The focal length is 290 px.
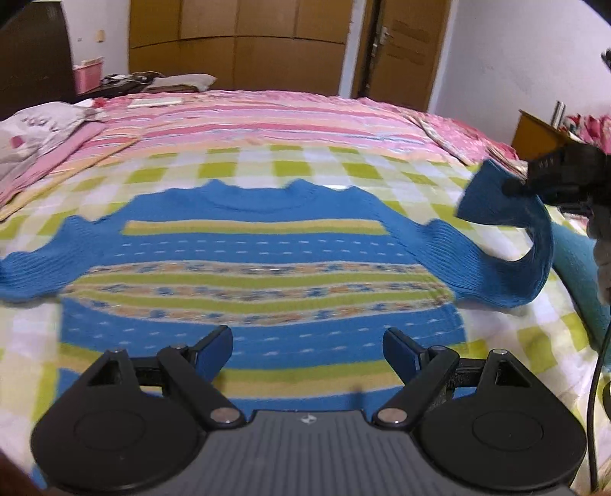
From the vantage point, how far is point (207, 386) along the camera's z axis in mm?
71

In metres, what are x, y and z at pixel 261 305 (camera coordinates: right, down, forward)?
(-0.037, 0.032, 0.221)

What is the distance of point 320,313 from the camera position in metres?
0.220

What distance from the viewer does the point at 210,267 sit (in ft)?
0.797

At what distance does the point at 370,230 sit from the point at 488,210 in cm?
14.8

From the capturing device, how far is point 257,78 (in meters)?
1.783

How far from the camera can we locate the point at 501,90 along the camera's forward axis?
163.2 centimetres

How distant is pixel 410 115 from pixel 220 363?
44.67 inches

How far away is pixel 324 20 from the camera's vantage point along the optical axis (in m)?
1.524

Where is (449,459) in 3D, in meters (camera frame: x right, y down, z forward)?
(0.028, 0.039, 0.042)

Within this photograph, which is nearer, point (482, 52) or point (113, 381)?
point (113, 381)

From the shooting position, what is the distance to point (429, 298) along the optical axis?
0.788 feet

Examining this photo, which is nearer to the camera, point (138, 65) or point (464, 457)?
point (464, 457)

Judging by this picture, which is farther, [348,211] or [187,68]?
[187,68]

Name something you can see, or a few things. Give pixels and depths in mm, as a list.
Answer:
- blue striped sweater [252, 263]: 252 mm
- green-checked cloth [290, 168]: 414 mm
- pink striped bedspread [267, 118]: 661 mm

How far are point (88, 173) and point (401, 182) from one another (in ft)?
1.853

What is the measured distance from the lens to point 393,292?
24.3 cm

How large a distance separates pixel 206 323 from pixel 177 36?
7.422 feet
